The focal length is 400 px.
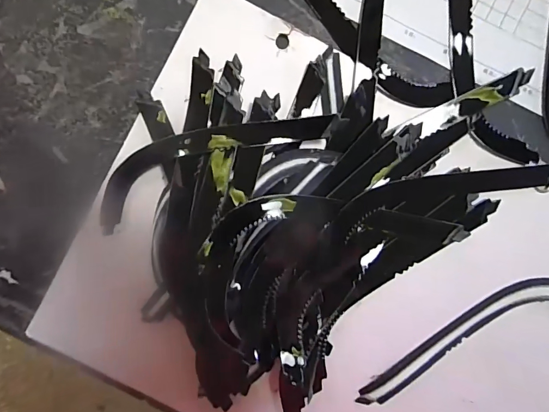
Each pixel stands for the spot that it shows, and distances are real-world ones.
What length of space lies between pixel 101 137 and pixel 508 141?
1.067 ft

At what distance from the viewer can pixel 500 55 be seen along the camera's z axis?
308 millimetres

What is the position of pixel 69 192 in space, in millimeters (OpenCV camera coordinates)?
(-164, -11, 316)

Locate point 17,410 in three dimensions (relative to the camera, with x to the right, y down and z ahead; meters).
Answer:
(-0.743, 0.585, 1.207)

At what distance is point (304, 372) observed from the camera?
1.075 feet

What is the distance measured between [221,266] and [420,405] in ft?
0.651

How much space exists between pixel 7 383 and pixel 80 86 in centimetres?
122.0

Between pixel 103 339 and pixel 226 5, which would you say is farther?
pixel 103 339

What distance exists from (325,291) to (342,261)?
0.028 m

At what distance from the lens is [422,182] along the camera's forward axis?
315 millimetres

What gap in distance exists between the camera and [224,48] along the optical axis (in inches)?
11.81

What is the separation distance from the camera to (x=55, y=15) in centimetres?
29.9

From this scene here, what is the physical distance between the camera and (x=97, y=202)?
1.034 feet

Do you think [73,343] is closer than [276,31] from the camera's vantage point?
No

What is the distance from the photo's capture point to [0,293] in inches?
12.92

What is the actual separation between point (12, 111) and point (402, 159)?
31.2cm

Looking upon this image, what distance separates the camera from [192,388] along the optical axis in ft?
1.090

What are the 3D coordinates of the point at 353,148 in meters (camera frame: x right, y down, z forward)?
(0.062, -0.046, 0.307)

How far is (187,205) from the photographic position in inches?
11.49

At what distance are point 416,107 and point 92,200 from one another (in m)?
0.269

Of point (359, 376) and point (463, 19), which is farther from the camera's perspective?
point (359, 376)
